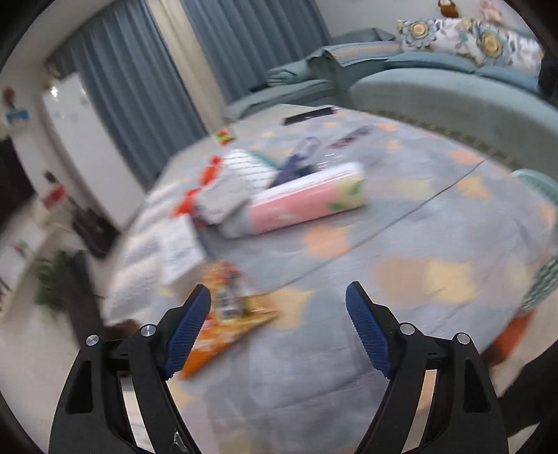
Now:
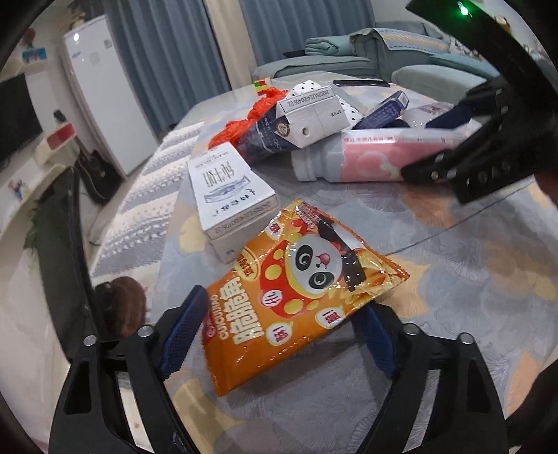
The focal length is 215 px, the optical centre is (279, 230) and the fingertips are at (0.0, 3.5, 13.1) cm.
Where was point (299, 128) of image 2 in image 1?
[215, 210]
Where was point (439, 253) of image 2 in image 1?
[321, 278]
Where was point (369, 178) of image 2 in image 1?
[278, 226]
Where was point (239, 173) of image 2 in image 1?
[188, 242]
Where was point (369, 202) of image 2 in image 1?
[278, 246]
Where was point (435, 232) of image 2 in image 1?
[322, 262]
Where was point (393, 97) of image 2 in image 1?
[297, 149]
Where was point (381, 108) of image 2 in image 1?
[289, 162]
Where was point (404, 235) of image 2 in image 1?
[296, 270]
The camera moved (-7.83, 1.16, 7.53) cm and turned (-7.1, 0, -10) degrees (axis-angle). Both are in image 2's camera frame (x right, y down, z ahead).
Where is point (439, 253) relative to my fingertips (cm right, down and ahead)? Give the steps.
Same point in image 1: (321, 278)
Lens distortion: too large to triangulate
Depth ≈ 12.1 cm
Right of the camera ≈ 11.4 cm
Down from the camera ≈ 1.6 cm
From the fingertips = (right, down, depth) − fingertips = (11.4, 1.6, 12.1) − (0.0, 3.5, 13.1) = (11.4, -1.9, -1.0) cm
Would the fingertips close on that exact spot? no
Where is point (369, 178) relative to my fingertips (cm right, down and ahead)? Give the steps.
Same point in image 1: (278, 226)
Lens distortion: too large to triangulate
Depth ≈ 17.4 cm
Right of the camera ≈ 7.9 cm
Down from the camera ≈ -4.6 cm
From the fingertips = (right, down, depth) − fingertips = (7.9, -4.6, 17.4) − (0.0, 3.5, 13.1) = (7.9, -8.1, 4.3) cm
Would the fingertips close on that exact spot? no
